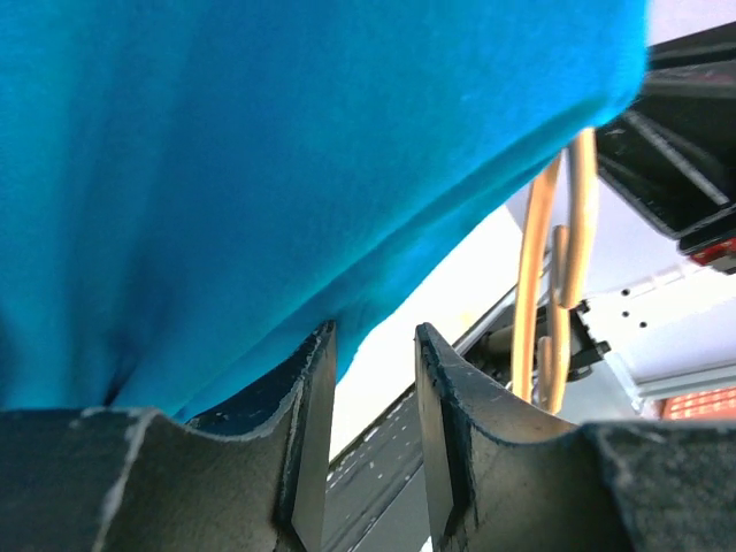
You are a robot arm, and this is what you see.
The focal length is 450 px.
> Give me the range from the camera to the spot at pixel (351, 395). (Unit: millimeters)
451
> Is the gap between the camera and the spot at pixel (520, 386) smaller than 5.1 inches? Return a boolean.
False
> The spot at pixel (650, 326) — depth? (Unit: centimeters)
44.2
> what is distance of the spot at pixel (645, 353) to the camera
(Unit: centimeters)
78.1
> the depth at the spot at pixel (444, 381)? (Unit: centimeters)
9.6
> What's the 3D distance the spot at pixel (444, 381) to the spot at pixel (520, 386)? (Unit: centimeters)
18.4
